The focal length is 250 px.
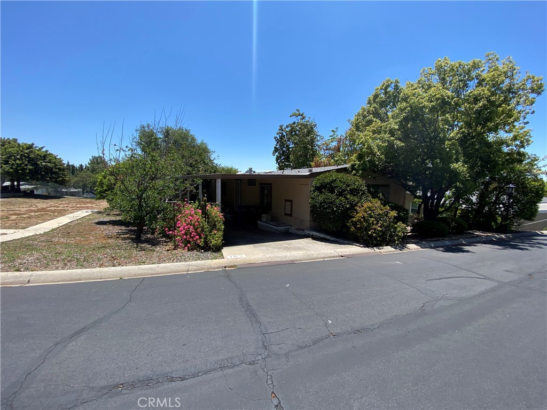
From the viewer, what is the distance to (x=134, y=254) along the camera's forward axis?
6.91m

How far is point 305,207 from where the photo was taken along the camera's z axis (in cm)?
1173

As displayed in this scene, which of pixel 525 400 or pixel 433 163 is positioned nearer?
pixel 525 400

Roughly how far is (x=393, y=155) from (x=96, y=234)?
1255 cm

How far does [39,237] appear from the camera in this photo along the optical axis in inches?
346

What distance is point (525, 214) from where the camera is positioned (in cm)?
1408

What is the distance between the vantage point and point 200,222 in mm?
7957

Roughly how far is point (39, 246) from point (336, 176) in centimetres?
1027

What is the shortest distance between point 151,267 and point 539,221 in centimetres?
2417

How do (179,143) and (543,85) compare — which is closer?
(543,85)

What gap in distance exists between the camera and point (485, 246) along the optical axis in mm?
10367

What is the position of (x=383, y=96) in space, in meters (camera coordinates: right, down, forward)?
(7.01, -6.91, 15.75)

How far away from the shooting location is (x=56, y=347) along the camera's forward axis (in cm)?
288

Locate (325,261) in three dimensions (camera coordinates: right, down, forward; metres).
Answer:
(1.52, 1.66, 7.29)

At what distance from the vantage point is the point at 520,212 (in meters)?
14.2

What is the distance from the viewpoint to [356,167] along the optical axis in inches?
470

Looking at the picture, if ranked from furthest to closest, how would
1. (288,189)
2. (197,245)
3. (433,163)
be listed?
(288,189)
(433,163)
(197,245)

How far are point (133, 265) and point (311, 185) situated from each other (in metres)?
7.66

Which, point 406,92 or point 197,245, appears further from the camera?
point 406,92

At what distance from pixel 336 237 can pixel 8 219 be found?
685 inches

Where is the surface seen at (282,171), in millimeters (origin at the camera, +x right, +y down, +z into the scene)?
(599, -2271, 16859)

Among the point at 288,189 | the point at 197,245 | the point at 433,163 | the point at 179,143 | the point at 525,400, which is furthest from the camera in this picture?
the point at 179,143

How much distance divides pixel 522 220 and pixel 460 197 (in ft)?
21.7
